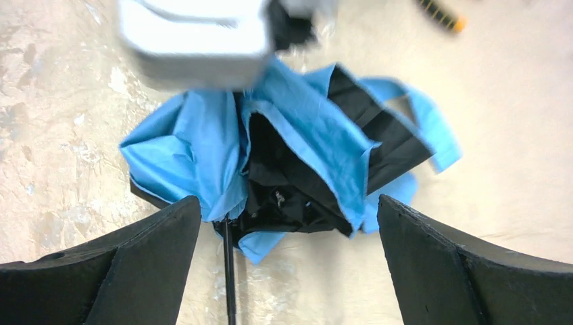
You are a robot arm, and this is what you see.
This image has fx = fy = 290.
| closer to viewer point 369,257 vs point 134,276 | point 134,276 |
| closest to lens, point 4,206 or point 505,13 | point 4,206 |
| lens-to-point 531,193 distance (millimetres) | 316 |
| distance from camera to point 365,282 (millimetres) | 278 |
| point 135,284 depth from viewpoint (millimetres) | 88 |
| range point 134,276 to point 369,257 (millimetres) | 236 |
